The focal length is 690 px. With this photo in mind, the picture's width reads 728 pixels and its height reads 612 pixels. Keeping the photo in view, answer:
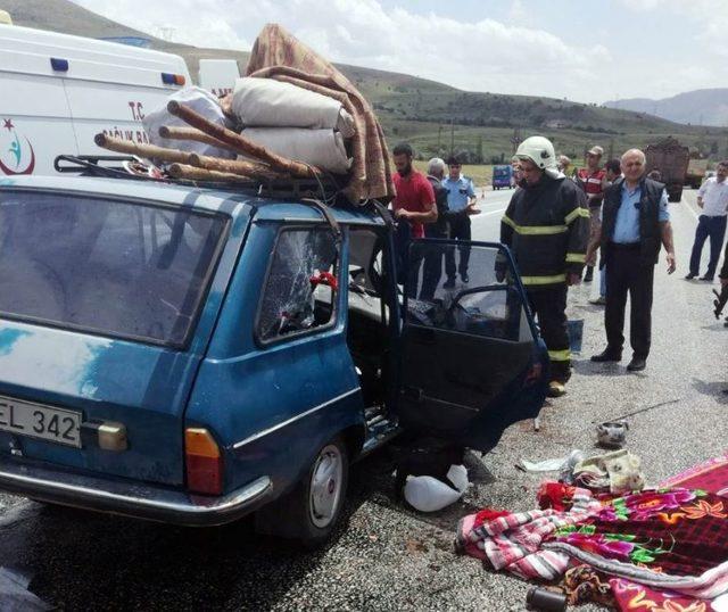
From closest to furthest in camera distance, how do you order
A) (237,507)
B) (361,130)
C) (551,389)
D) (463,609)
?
(237,507), (463,609), (361,130), (551,389)

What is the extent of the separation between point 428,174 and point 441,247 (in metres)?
6.30

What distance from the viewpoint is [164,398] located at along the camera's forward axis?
7.90ft

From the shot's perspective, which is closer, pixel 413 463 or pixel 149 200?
pixel 149 200

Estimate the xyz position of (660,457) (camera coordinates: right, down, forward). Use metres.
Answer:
(1.94, 0.99, 4.54)

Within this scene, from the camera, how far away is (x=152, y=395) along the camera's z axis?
7.93 feet

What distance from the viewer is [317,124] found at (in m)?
3.41

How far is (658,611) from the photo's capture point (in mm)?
2752

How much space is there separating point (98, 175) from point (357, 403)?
5.63 ft

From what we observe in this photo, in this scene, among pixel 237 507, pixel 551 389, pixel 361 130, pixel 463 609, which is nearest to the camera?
pixel 237 507

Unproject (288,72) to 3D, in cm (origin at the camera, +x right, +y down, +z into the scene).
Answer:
(-41, -127, 377)

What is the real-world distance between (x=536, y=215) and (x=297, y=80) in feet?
8.43

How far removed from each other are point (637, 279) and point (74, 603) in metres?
5.34

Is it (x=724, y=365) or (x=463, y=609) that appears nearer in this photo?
(x=463, y=609)

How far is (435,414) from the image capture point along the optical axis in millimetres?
3959

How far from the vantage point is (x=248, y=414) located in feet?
8.29

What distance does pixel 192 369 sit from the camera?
2445mm

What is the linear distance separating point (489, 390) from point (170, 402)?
203 cm

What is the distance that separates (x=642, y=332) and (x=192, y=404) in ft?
17.0

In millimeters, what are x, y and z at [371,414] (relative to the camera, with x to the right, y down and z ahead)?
(42, 620, 3961)

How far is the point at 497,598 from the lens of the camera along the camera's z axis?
116 inches

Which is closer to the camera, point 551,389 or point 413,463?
point 413,463

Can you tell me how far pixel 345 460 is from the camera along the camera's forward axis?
10.9ft
